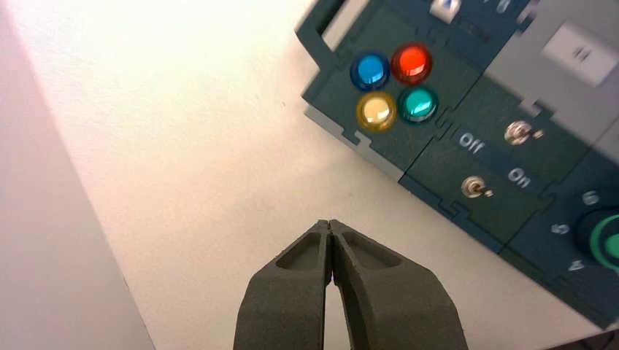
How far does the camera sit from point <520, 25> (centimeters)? Around 23.3 cm
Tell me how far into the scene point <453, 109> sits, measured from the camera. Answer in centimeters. Around 24.6 cm
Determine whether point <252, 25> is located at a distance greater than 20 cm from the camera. Yep
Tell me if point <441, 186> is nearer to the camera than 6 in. Nope
